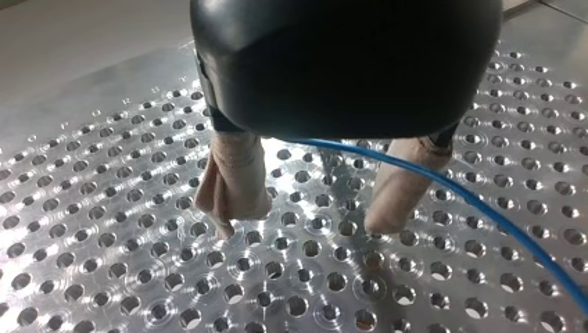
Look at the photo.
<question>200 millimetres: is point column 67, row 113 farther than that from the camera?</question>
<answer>Yes.</answer>
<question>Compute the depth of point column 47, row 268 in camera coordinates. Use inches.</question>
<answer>7.8</answer>
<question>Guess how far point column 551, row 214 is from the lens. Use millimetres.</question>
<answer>196</answer>
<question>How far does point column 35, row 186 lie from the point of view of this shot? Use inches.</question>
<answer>9.2</answer>
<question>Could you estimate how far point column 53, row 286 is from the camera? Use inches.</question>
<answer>7.6</answer>
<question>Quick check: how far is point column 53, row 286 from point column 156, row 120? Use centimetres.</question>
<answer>11.5</answer>
